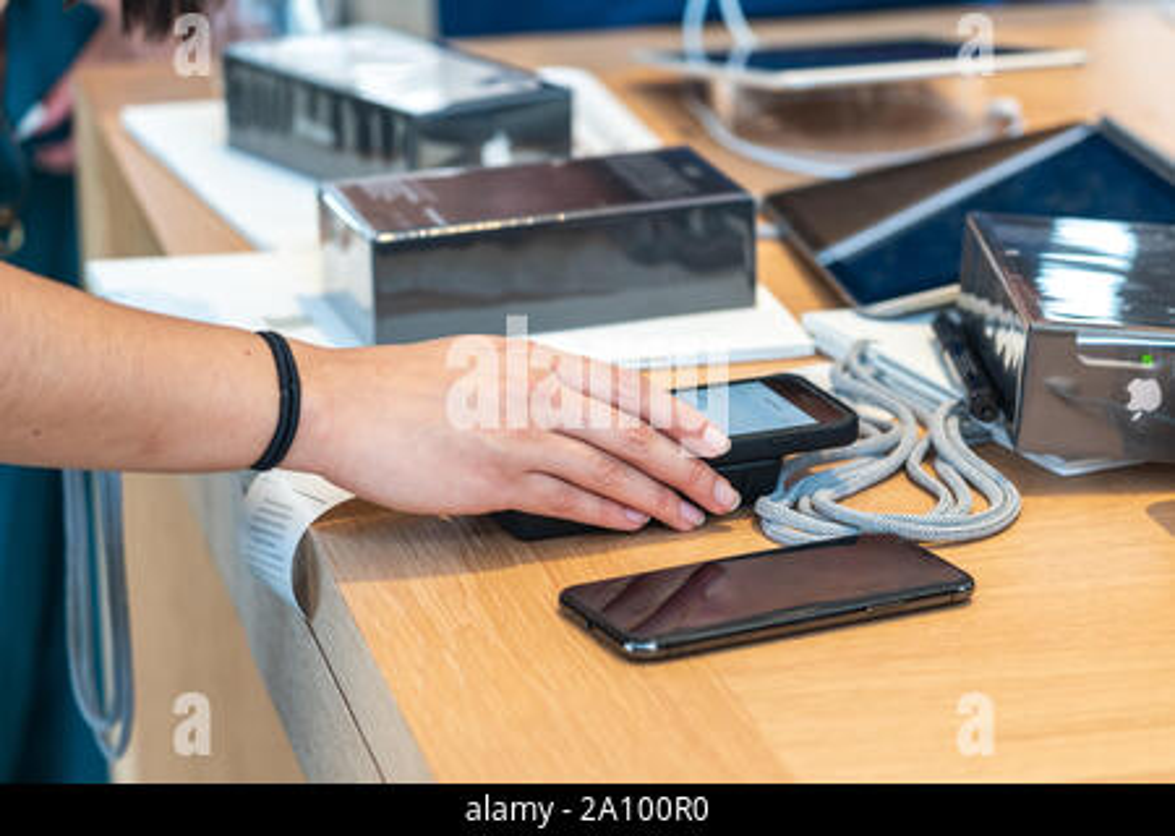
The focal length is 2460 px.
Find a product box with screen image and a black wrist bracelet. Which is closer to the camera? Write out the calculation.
Product box with screen image: pixel (539, 244), depth ≈ 100.6 cm
Black wrist bracelet: pixel (285, 403), depth ≈ 85.2 cm
Depths: 85.2 < 100.6
Closer to the camera: black wrist bracelet
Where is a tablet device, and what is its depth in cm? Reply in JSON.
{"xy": [852, 64], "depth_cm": 135.2}
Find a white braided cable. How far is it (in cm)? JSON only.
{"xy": [883, 458], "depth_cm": 91.4}
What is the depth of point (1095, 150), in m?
1.12
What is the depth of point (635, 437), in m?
0.86
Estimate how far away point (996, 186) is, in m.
1.11
